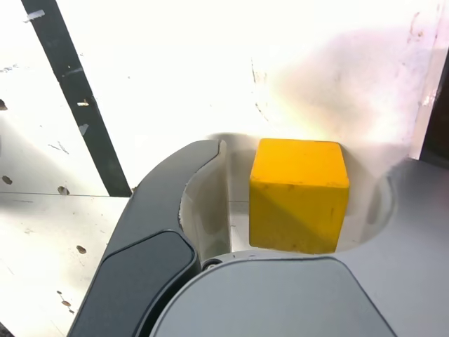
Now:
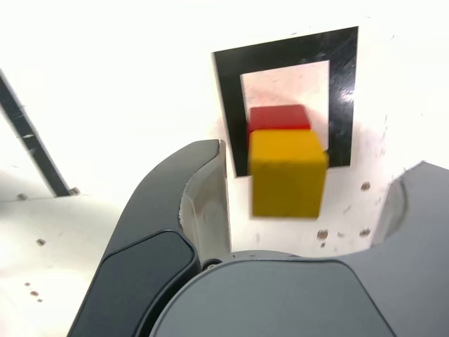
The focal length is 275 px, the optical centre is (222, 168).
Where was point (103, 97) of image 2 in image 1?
[215, 47]
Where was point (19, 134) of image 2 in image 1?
[71, 102]
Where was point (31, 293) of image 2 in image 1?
[63, 301]
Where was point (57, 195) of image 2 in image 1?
[110, 194]
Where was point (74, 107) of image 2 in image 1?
[162, 62]
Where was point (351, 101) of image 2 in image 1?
out of view
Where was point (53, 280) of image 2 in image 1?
hidden
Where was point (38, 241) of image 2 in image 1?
[78, 247]
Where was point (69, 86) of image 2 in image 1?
[161, 24]
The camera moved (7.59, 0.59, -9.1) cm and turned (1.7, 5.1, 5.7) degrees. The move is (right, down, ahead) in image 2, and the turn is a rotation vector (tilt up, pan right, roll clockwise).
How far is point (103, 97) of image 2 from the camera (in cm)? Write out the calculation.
Same point in image 1: (215, 47)
Lens distortion: small
Corrected for the turn = (215, 47) rotated by (-1.7, -5.1, -5.7) degrees = (179, 58)
Shift in x = 179 − 103 = 76 px
Pixels from centre = 179 − 222 = -43 px
Depth = (focal length × move right − pixels from centre × move ahead) ÷ shift = (275 × 7.59 − (-43) × (-9.1)) ÷ 76 = (2087.25 − 391.3) ÷ 76 = 1695.95 ÷ 76 = 22.3 cm
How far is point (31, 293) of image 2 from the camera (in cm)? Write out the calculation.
Same point in image 1: (63, 301)
Lens distortion: small
Corrected for the turn = (63, 301) rotated by (-1.7, -5.1, -5.7) degrees = (41, 337)
Shift in y = 337 − 293 = 44 px
Pixels from centre = 337 − 168 = 169 px
Depth = (focal length × move down − pixels from centre × move ahead) ÷ shift = (275 × 0.59 − 169 × (-9.1)) ÷ 44 = (162.25 − (-1537.9)) ÷ 44 = 1700.15 ÷ 44 = 38.6 cm
